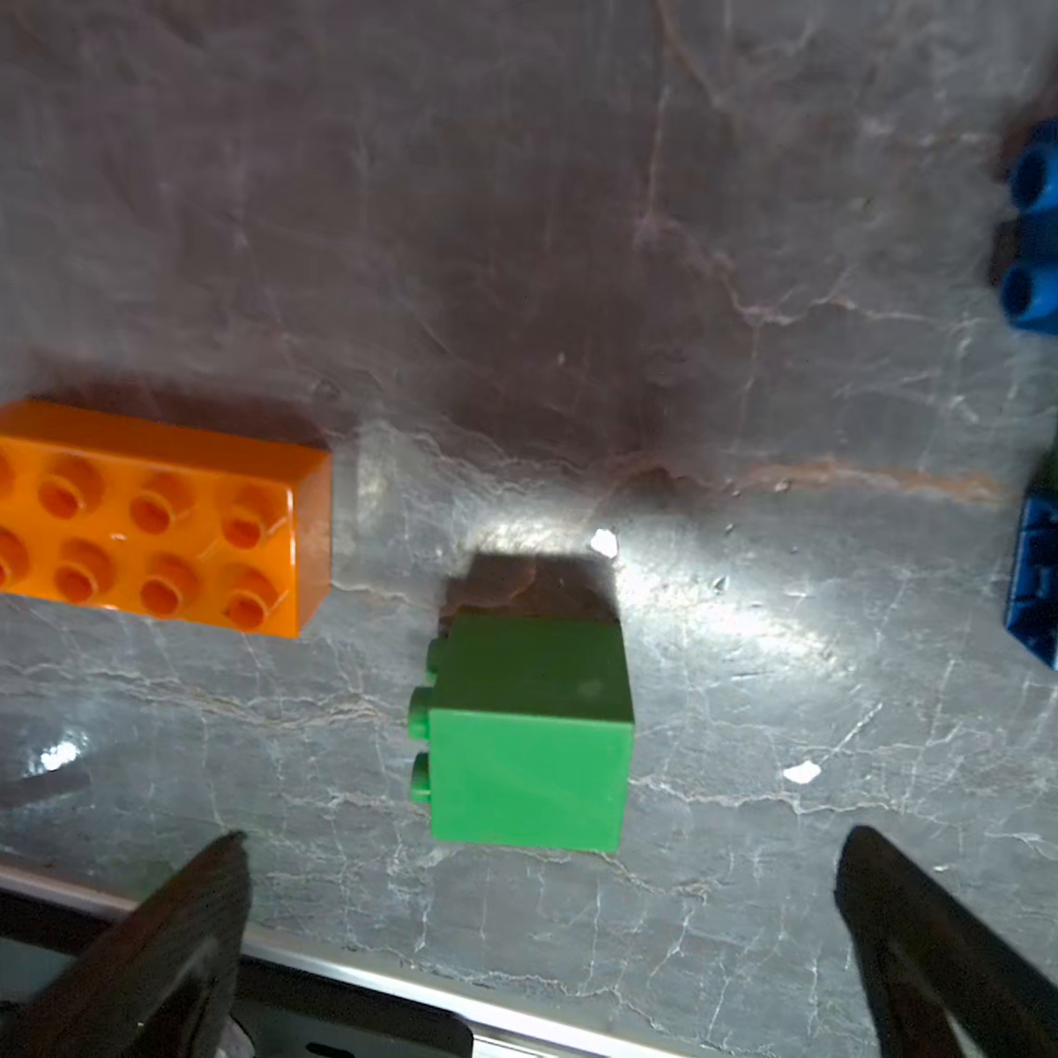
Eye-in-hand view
If a person has spotted the orange brick seen at (113,512), is looking leftward in the picture the right advice for finding the green lego seen at (525,711)?
no

To move the view from the green lego seen at (525,711) over to the orange brick seen at (113,512), should the frame pan left or right?
left

If the gripper ignored the item closer to the image's top edge, which of the green lego seen at (525,711) or the orange brick seen at (113,512) would it pick?
the green lego

After mirroring the image left-to-right, which would appear higher, the orange brick seen at (113,512) or the green lego seen at (525,711)?
the orange brick

